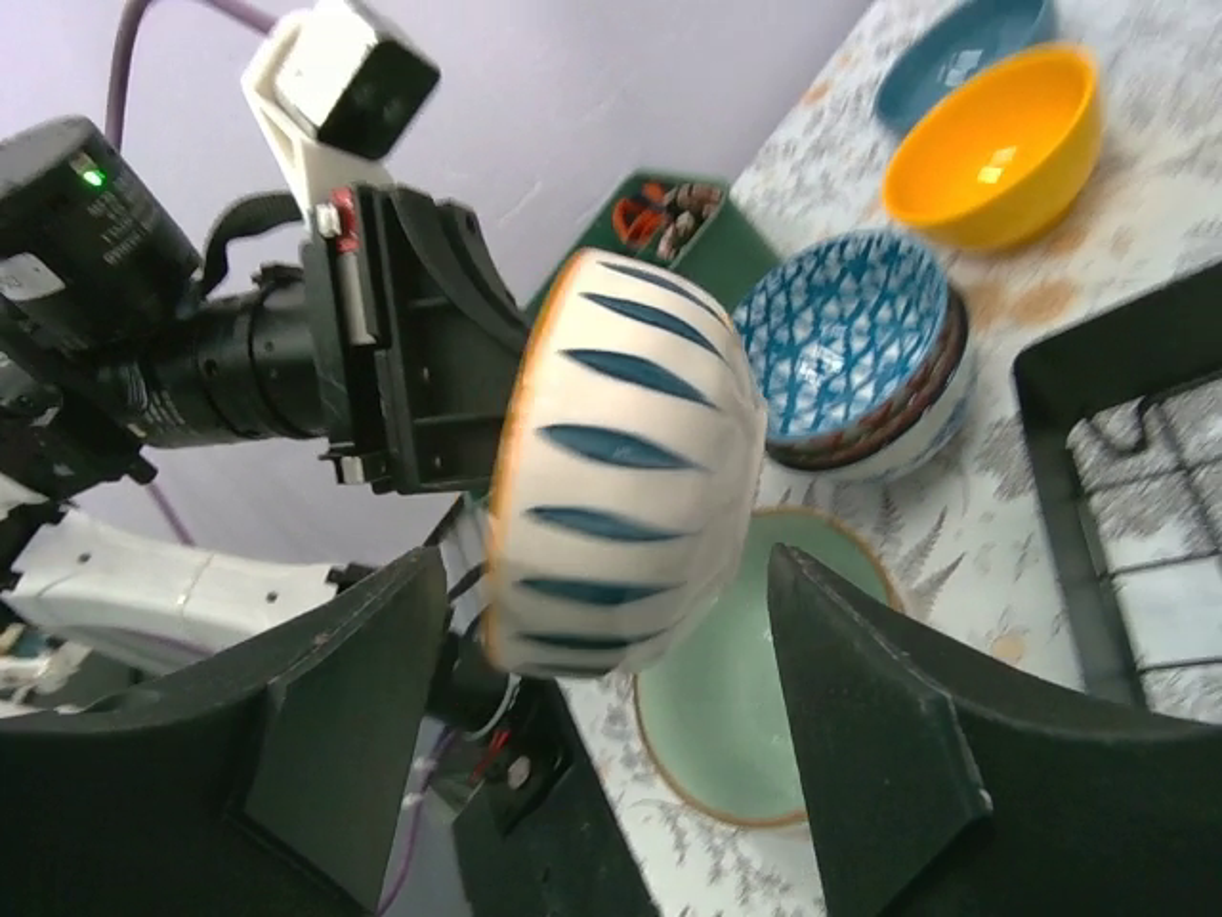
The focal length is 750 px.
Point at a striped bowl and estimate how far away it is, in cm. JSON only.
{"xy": [631, 457], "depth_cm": 14.6}
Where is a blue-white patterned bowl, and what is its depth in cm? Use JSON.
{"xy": [842, 323], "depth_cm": 39.6}
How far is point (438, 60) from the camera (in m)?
0.65
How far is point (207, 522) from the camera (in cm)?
73.6
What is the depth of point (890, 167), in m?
0.43
